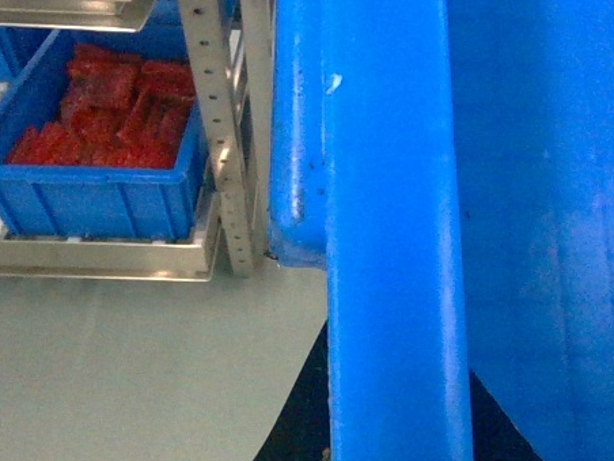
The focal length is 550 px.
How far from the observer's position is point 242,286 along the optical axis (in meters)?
1.505

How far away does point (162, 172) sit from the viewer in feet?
2.866

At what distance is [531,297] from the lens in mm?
215

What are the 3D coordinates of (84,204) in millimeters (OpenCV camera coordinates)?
(-362, -43, 912)

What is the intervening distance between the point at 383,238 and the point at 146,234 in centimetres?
94.4

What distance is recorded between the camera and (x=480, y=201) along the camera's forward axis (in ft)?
0.723

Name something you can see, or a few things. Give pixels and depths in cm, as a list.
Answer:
- perforated upright post (213, 84): 82.9 cm

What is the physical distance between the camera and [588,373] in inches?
8.29

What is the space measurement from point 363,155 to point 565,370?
0.183 meters

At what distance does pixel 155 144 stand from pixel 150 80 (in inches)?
5.90

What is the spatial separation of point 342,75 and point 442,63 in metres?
0.013

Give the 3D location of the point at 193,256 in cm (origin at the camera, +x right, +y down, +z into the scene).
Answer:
(-19.5, 4.4, 96.4)

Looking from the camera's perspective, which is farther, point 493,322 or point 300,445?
point 493,322

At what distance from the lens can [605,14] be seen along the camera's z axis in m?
0.236

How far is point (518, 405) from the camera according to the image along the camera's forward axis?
0.669 ft

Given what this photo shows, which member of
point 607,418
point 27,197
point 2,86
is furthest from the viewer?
point 2,86

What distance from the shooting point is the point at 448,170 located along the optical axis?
0.215 ft
